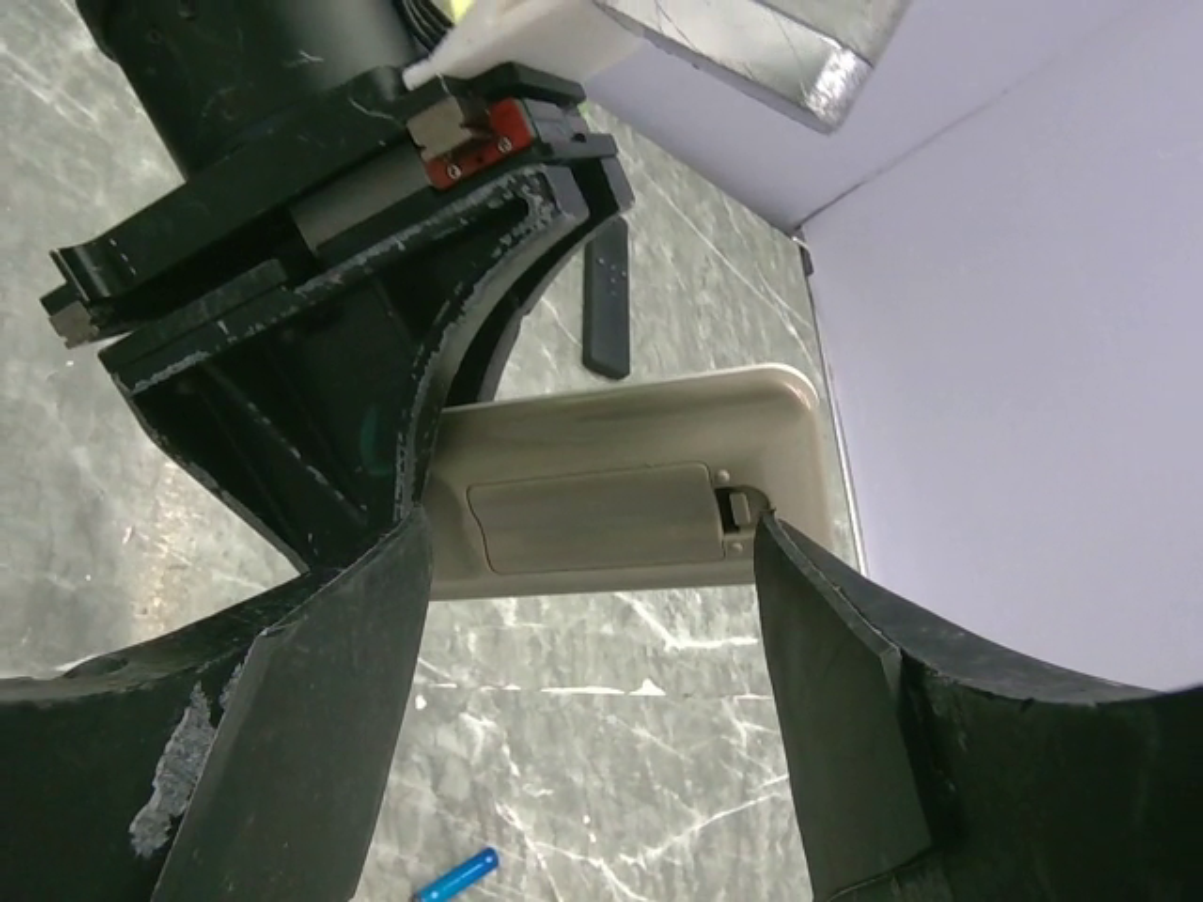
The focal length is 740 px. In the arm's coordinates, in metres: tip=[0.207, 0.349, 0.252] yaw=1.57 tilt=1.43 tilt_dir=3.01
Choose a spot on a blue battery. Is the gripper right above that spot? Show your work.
Blue battery: pixel (478, 865)
Going straight down, the gripper lands at: (500, 575)
Gap right in the image ≈ 0.131 m, ignoring height (the point only appears left of the landing spot because of the viewpoint)
Gap up in the image ≈ -0.064 m
Image right, in the arm's axes = (cos(yaw), sin(yaw)) = (cos(1.57), sin(1.57)) = (0.001, 1.000)
Image up, in the arm's axes = (-sin(yaw), cos(yaw)) = (-1.000, 0.001)
Move = gap right * image right + gap up * image up = 0.131 * (0.001, 1.000) + (-0.064) * (-1.000, 0.001) = (0.064, 0.131) m
Goal = tip + move = (0.207, 0.349) + (0.064, 0.131) = (0.271, 0.480) m
Length of the move = sqrt(0.064^2 + 0.131^2) = 0.146 m
Lined up (within 0.02 m)? 0.146 >= 0.02, so no
